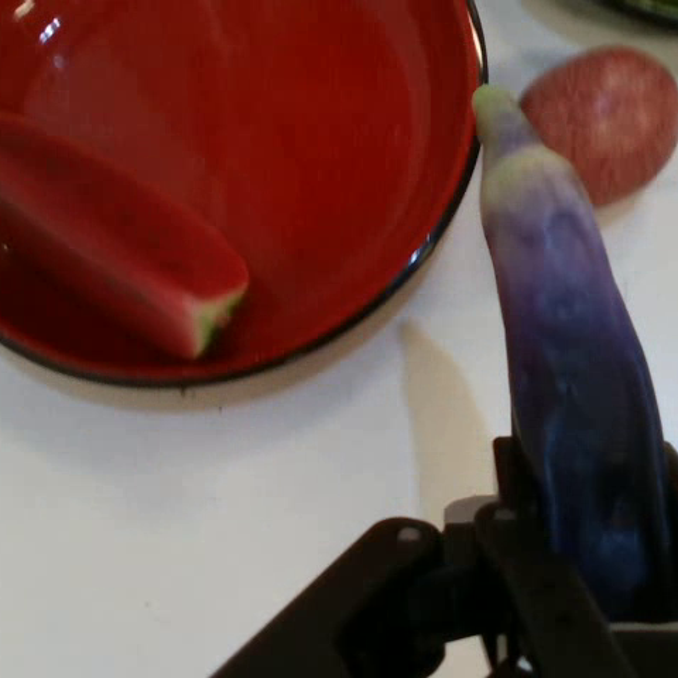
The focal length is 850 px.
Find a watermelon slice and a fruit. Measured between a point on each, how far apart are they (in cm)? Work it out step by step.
Watermelon slice: at (117, 243), depth ≈ 29.8 cm
Fruit: at (605, 109), depth ≈ 31.2 cm
Difference in the image plane ≈ 17.9 cm
Depth difference = 31.2 - 29.8 = 1.4 cm
Straight-line distance = sqrt(difference in the image plane^2 + depth difference^2) = sqrt(17.9^2 + 1.4^2) = 18.0 cm
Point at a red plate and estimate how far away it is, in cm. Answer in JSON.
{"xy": [310, 123], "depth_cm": 37.6}
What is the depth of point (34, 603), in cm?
34.0
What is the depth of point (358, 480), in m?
0.34
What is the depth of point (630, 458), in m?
0.15
